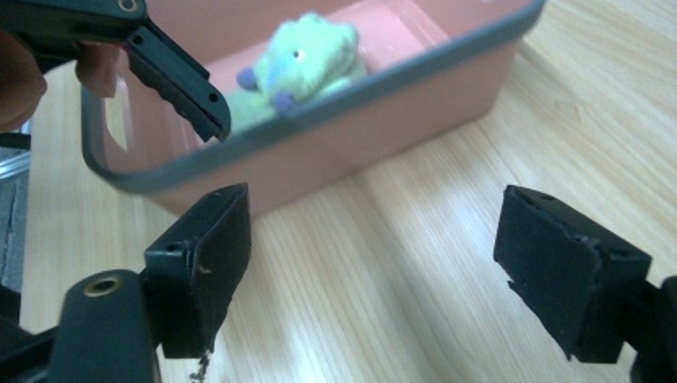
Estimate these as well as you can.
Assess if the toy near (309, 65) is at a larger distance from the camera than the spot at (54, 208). No
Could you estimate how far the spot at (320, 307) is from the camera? Around 211 millimeters
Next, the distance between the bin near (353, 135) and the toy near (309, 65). Around 68 millimeters
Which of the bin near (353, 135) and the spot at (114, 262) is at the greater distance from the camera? The spot at (114, 262)
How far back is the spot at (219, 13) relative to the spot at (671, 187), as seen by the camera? Around 86 millimeters
